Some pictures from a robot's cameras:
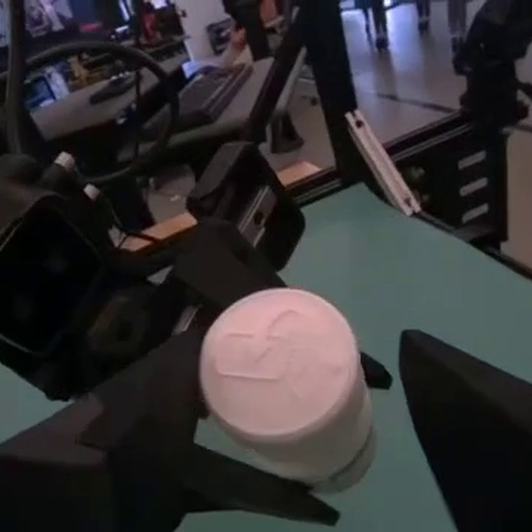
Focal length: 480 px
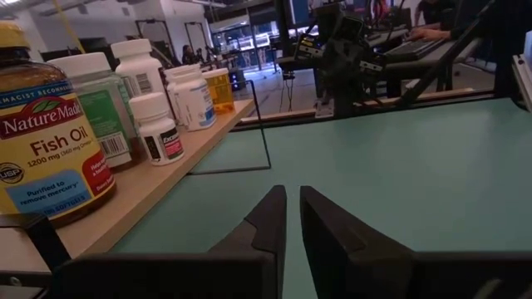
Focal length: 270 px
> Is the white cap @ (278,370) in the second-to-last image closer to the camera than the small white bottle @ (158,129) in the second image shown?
yes
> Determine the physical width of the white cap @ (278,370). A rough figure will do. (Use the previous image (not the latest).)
3 cm
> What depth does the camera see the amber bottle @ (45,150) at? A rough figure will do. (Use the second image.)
17 cm
